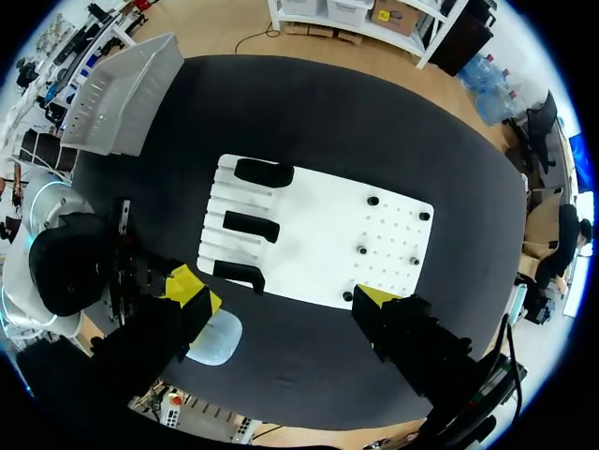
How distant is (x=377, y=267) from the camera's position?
0.226m

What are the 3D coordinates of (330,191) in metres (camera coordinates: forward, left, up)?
(0.230, -0.051, 0.032)

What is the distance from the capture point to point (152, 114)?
25.0 centimetres

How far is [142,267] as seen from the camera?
11.1cm

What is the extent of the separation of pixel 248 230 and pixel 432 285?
0.899ft

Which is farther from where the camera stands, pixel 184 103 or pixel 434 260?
pixel 184 103

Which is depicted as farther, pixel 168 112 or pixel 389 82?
pixel 168 112

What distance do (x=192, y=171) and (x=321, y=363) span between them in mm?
339

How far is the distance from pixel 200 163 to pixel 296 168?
0.439 feet

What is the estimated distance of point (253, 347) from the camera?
9.58 inches

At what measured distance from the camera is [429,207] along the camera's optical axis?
0.718ft

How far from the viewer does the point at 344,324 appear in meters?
0.234

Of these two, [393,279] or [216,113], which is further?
[216,113]

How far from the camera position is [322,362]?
0.774ft

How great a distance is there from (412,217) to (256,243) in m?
0.202

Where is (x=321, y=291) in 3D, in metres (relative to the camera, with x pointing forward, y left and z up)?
(0.231, -0.041, -0.089)

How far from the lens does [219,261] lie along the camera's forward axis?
0.217 metres

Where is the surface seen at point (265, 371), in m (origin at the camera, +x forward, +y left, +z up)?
(0.242, 0.035, -0.241)

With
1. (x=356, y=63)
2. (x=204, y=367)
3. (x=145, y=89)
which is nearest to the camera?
(x=145, y=89)

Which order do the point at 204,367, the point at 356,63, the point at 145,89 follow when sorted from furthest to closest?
the point at 356,63
the point at 204,367
the point at 145,89

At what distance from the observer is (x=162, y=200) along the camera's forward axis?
0.836 feet

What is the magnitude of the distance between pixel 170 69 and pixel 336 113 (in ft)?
1.002

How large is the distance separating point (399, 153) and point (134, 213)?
419mm
